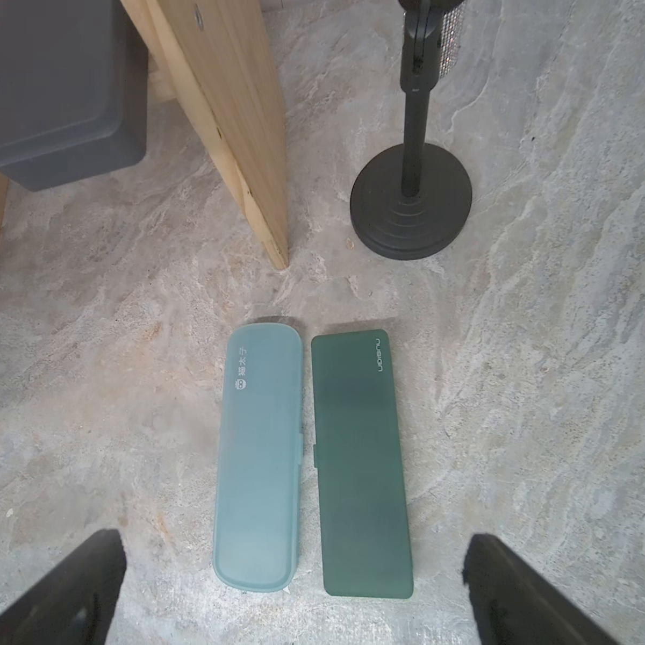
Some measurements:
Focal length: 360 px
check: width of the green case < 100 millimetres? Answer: Yes.
